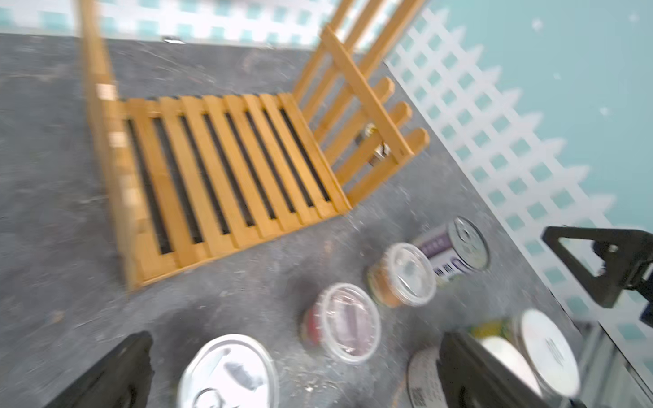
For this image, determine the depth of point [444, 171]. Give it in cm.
Estimated at 66.3 cm.
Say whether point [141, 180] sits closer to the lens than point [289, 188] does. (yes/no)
yes
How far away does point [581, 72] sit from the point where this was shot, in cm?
Looks like 58.2 cm.
